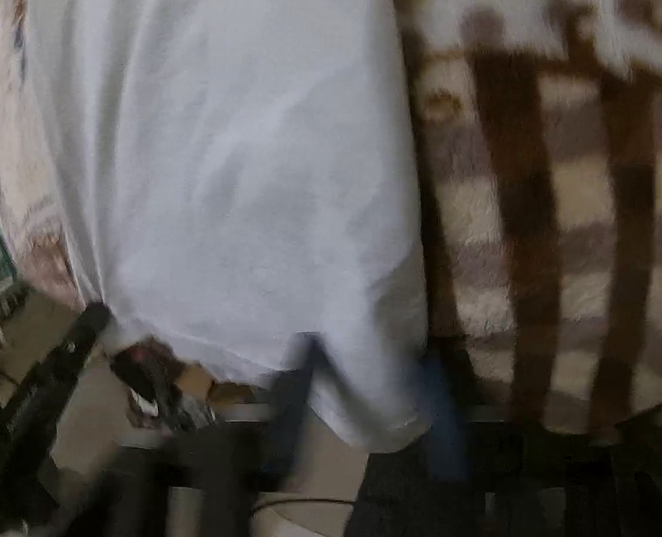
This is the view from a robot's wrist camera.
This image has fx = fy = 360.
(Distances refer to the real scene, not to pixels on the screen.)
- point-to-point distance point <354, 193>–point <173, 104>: 9.4 centimetres
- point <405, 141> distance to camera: 9.4 centimetres
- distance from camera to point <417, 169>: 9.9 centimetres
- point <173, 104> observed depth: 13.3 centimetres
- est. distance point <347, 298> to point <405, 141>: 5.1 centimetres
